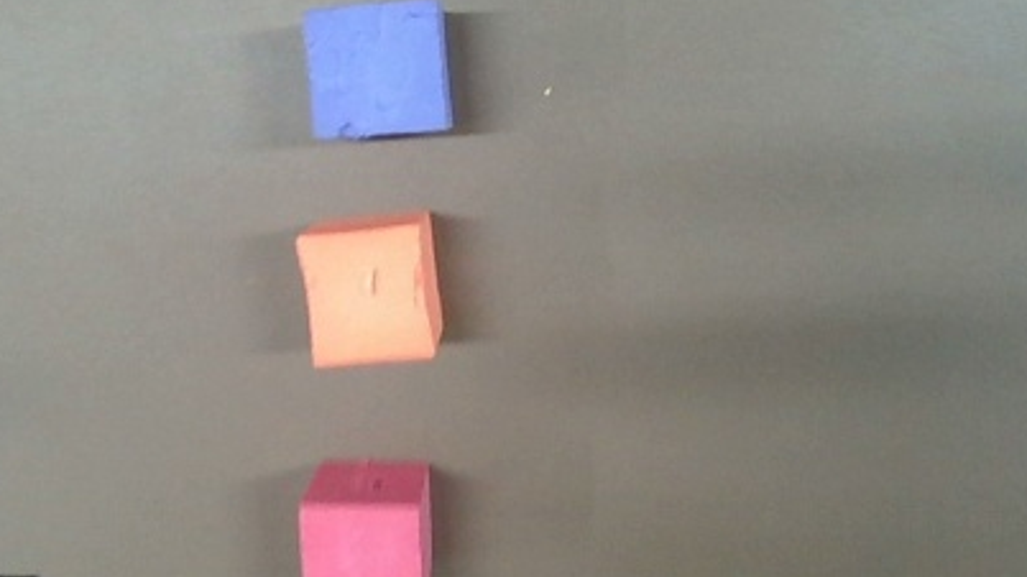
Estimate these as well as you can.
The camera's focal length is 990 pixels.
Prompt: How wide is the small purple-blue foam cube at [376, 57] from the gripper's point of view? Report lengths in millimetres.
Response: A gripper closing on the small purple-blue foam cube at [376, 57] needs an opening of about 61 mm.

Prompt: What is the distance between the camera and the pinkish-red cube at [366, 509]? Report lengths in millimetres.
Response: In this image, the depth of the pinkish-red cube at [366, 509] is roughly 486 mm.

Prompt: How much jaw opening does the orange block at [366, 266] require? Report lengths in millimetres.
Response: The orange block at [366, 266] measures 61 mm across.

